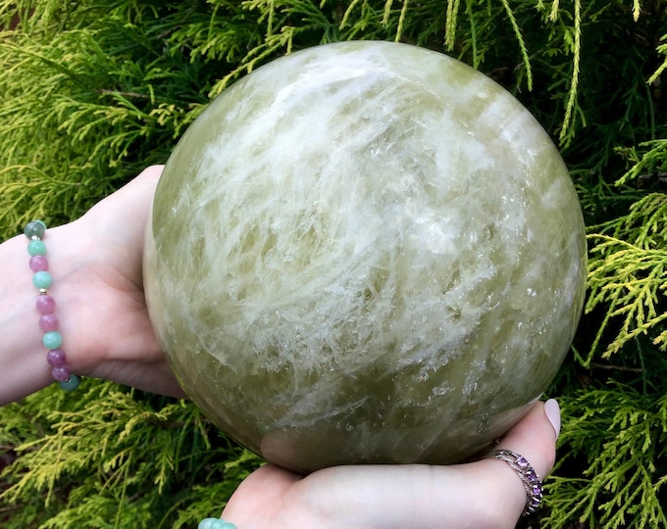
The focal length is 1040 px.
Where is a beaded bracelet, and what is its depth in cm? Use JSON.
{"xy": [47, 307], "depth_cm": 40.7}
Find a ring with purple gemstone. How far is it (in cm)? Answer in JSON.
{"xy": [524, 477], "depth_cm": 36.0}
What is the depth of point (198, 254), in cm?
32.8
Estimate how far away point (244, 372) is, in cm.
32.4
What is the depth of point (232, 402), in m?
0.332
